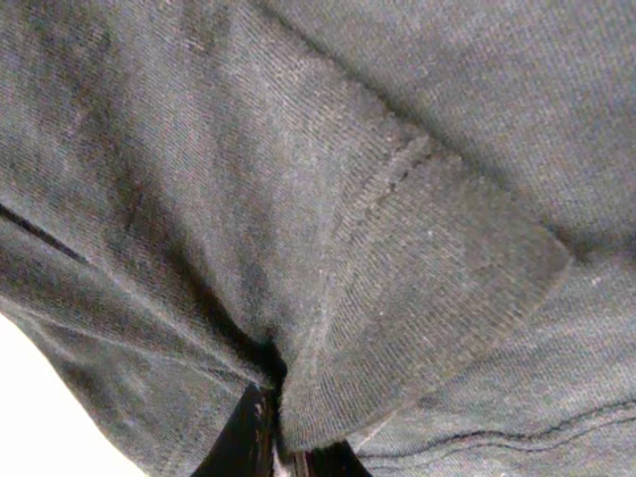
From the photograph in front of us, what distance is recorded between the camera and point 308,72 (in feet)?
0.236

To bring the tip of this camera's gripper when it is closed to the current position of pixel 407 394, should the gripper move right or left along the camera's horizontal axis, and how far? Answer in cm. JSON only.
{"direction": "right", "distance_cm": 2.3}

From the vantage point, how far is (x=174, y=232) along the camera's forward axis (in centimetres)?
9.6

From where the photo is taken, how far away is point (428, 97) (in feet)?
0.232

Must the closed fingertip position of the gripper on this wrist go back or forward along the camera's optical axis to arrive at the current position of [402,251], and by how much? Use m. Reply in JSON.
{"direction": "back", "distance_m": 0.019}

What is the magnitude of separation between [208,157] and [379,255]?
4.0 centimetres

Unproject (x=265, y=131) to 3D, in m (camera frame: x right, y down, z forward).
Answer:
(-0.010, -0.020, 0.080)

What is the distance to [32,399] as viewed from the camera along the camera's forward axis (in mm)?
134

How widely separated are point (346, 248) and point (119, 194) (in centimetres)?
5.3

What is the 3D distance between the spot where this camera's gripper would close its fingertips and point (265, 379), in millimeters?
6

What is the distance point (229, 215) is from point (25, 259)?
59 mm

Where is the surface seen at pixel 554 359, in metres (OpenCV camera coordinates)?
(0.045, 0.023, 0.084)

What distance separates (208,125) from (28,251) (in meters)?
0.062

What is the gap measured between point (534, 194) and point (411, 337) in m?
0.032

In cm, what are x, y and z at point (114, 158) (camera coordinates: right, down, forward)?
(-4.5, -1.8, 9.2)

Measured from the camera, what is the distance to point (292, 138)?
7.8cm

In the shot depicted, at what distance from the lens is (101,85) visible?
0.086 metres

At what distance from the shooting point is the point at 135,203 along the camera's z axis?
0.310 ft

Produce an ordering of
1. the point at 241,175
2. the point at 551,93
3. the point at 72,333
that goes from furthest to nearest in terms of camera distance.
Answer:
1. the point at 72,333
2. the point at 241,175
3. the point at 551,93

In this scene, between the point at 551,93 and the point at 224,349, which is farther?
the point at 224,349

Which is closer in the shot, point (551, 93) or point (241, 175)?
point (551, 93)

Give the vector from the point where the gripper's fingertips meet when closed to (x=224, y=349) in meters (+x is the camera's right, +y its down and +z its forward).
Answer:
(-0.015, -0.009, 0.004)

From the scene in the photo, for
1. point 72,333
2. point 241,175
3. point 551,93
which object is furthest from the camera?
point 72,333

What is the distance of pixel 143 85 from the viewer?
8.4 centimetres

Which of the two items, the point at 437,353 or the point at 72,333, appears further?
the point at 72,333

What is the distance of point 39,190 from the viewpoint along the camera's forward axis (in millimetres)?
95
